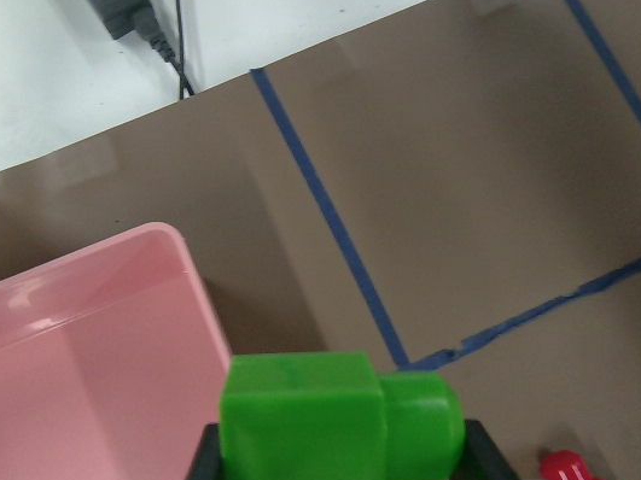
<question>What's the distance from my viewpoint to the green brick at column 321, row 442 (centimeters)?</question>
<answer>12.6 centimeters</answer>
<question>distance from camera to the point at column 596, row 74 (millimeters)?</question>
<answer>419 millimeters</answer>
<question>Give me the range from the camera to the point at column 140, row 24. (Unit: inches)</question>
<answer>18.5 inches</answer>
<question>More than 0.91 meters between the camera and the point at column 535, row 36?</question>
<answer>no</answer>
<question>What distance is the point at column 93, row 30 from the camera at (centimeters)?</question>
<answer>48.9 centimeters</answer>
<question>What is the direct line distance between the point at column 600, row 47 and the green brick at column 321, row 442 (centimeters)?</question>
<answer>40.8 centimeters</answer>
